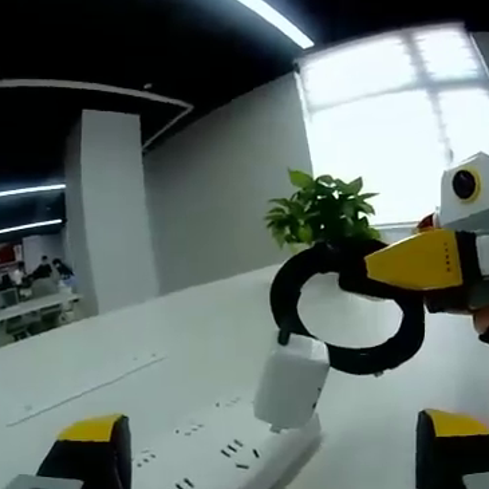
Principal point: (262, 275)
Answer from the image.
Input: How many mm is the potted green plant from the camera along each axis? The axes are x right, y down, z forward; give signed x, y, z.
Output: (176, -232, 827)
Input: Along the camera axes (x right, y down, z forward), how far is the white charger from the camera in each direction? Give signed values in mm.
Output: (13, 49, 139)
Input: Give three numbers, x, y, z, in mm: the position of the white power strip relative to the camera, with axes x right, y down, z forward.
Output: (-35, 111, 142)
